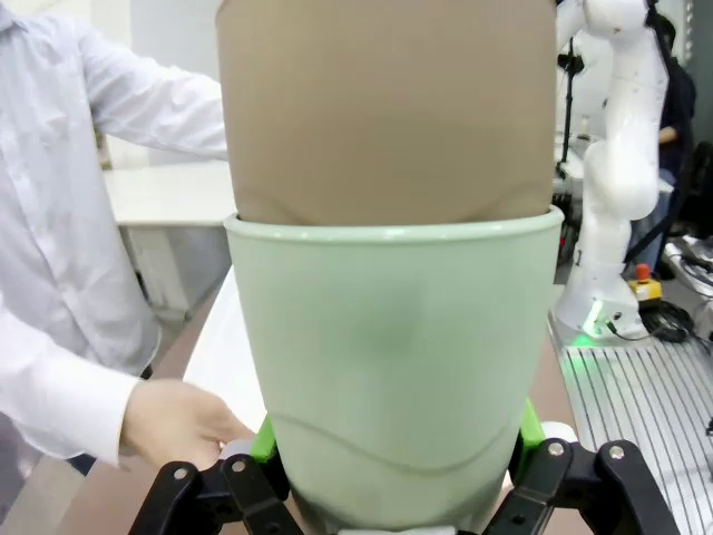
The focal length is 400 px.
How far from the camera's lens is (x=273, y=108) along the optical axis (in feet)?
0.20

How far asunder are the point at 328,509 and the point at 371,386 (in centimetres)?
4.5

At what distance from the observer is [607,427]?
1.911 ft

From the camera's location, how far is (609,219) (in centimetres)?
69.8

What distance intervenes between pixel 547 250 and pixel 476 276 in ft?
0.06

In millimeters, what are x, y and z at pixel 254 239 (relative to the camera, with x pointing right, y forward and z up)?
(-18, 68, 6)

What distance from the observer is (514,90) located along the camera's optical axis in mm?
59

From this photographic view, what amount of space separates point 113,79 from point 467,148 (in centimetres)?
62.2

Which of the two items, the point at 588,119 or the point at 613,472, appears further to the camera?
the point at 588,119

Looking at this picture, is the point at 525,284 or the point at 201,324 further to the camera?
the point at 201,324

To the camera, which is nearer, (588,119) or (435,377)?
(435,377)

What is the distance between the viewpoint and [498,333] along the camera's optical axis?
0.229ft

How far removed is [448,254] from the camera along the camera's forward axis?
0.06 m

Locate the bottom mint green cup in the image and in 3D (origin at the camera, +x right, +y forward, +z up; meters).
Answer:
(401, 357), at (0.008, 0.068, -0.014)

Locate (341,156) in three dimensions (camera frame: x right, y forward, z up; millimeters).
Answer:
(-2, 62, 19)

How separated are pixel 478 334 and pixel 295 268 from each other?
0.03 meters

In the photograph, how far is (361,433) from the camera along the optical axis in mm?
75

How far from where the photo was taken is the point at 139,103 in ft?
1.67
